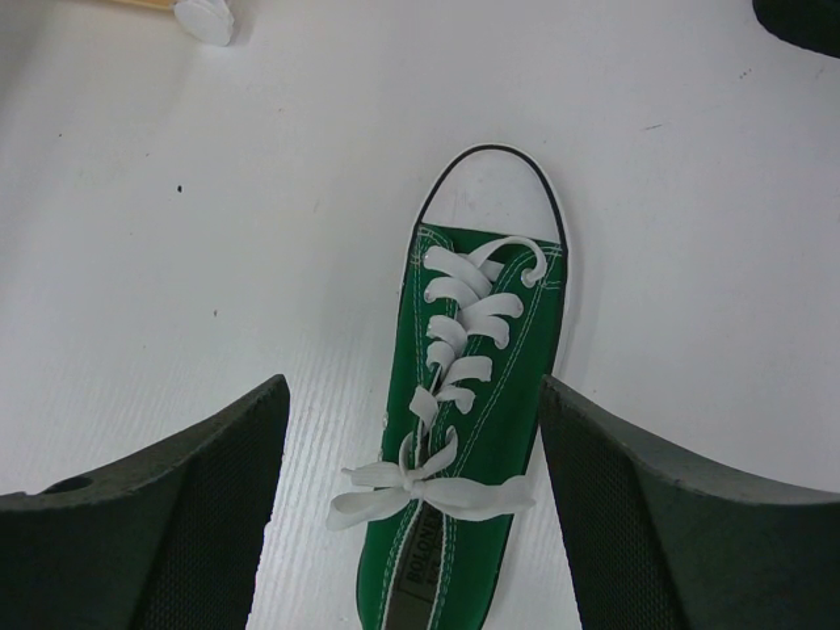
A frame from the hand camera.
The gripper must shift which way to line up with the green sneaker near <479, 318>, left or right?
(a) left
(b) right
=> b
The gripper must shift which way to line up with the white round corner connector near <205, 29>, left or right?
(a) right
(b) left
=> b
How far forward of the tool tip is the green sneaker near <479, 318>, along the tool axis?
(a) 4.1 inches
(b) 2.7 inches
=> b
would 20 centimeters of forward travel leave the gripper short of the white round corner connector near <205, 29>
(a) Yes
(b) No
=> a
